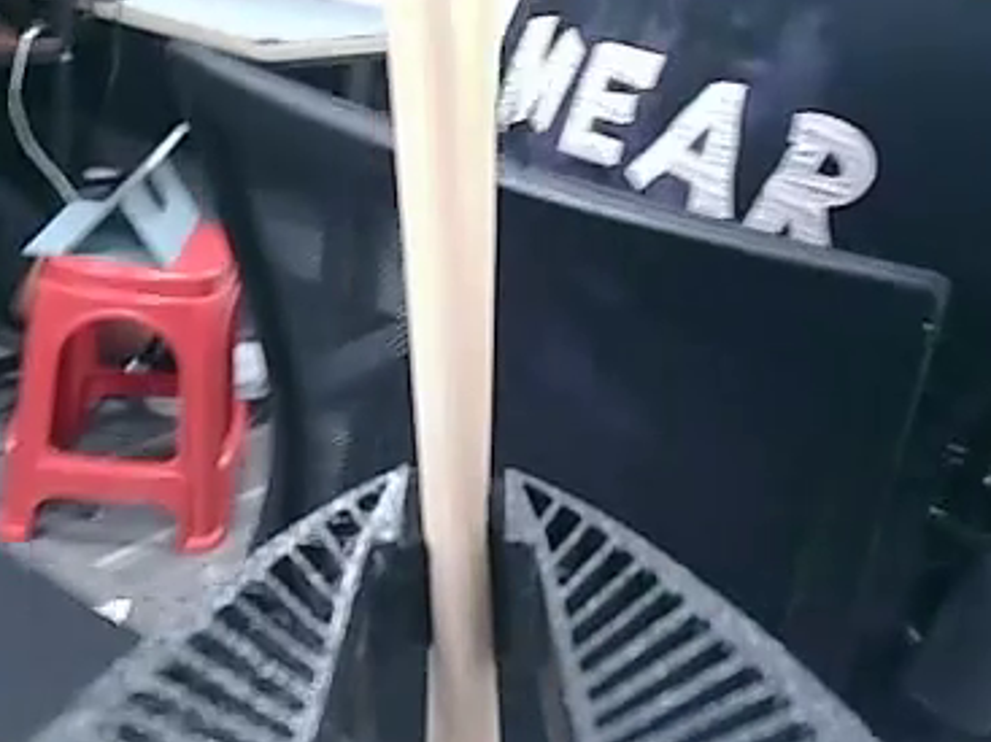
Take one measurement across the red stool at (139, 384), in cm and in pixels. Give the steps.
Physical span ≈ 30.7 cm
Edges: (22, 378), (232, 390)
Apparent span = √((232 − 22)² + (390 − 378)²) = 210 px
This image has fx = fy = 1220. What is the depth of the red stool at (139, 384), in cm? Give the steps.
Depth = focal length × physical span / apparent span = 1220 × 30.7 / 210 = 178.4 cm
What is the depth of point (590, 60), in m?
0.72
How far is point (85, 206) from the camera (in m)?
1.96
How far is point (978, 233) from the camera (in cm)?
65.6
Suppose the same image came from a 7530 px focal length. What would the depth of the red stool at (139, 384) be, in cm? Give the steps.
Depth = focal length × physical span / apparent span = 7530 × 30.7 / 210 = 1100.8 cm
